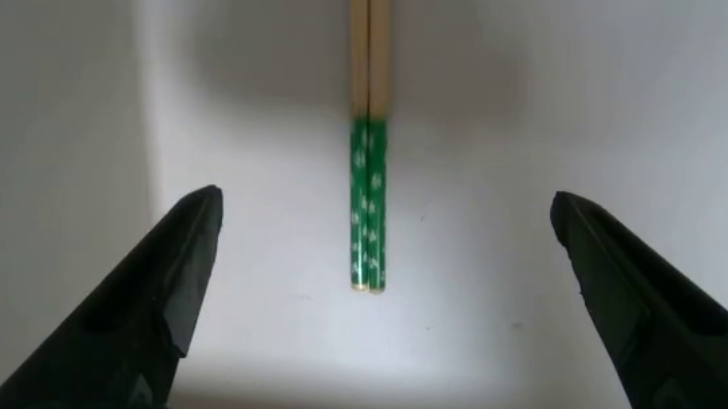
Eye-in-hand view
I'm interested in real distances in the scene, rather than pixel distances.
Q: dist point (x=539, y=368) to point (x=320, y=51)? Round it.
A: 17 cm.
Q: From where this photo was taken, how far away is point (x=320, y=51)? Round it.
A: 17 cm.
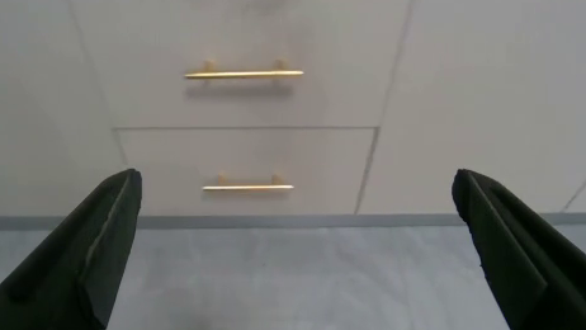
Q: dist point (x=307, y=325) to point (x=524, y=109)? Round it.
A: 49 cm.
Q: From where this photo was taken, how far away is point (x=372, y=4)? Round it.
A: 49 cm.
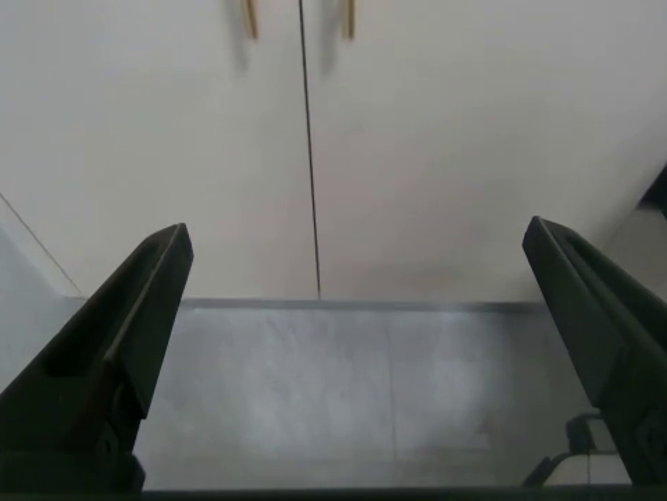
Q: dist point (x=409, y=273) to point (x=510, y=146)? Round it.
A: 23 cm.
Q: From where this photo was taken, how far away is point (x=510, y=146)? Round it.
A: 47 cm.
